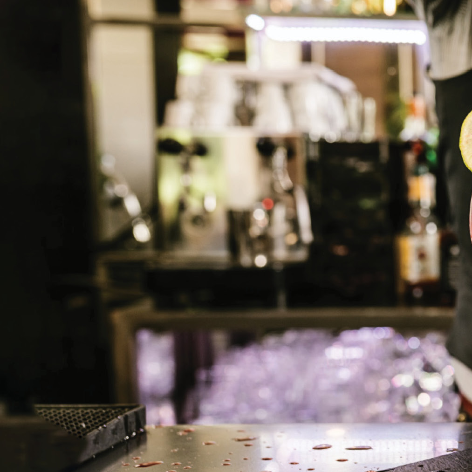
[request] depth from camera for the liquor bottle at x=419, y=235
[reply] 1.63 m
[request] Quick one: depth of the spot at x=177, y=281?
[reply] 1.60 m
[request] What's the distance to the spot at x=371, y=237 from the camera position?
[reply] 1.64 m
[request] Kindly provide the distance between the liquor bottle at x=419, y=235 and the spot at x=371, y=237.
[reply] 0.08 m
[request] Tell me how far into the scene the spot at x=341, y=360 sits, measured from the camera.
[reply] 1.56 m
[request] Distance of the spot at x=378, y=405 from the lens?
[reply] 1.53 m
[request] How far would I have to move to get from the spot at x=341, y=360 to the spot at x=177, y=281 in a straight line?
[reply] 0.29 m
